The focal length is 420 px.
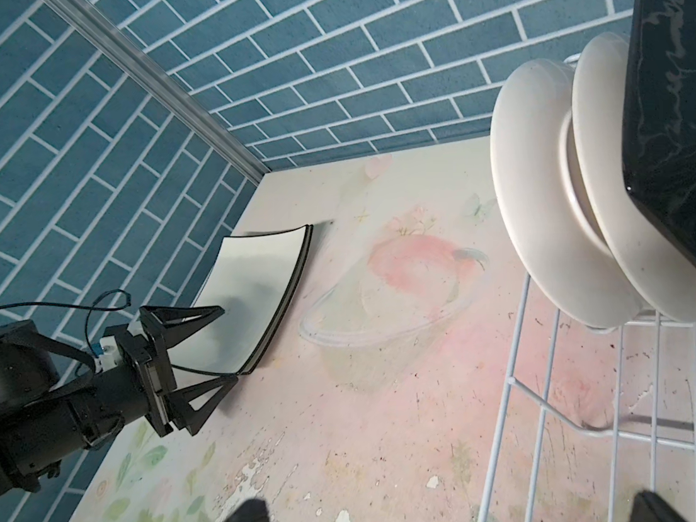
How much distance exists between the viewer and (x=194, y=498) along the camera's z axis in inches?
22.23

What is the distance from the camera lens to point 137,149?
82.5 cm

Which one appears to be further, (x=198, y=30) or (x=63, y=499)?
(x=63, y=499)

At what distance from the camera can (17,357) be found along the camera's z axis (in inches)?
17.08

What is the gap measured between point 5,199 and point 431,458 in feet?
2.238

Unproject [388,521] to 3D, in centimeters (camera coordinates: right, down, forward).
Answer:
(3.9, 21.9, 37.9)

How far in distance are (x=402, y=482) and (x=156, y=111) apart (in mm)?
734

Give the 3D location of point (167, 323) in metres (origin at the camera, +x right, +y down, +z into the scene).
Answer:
(-0.186, 0.064, 0.510)

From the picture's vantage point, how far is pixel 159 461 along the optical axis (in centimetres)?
64.9

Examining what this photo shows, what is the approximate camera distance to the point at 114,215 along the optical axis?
0.801 metres

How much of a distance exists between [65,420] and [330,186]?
1.461ft

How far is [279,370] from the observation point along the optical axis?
582mm

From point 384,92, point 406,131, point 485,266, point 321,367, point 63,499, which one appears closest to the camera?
point 485,266

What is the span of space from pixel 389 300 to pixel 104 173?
0.542m

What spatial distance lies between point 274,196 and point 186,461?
432mm

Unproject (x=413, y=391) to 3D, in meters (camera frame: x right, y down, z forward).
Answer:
(0.070, 0.125, 0.430)

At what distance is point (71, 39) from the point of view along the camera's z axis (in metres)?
0.765

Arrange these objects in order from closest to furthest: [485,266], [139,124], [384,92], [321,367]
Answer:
[485,266]
[321,367]
[384,92]
[139,124]

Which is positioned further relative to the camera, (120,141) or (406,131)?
(120,141)

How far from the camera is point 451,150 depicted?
1.920 feet

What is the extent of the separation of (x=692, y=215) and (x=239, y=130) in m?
0.822

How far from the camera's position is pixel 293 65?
65.9 cm

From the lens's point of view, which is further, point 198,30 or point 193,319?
point 198,30
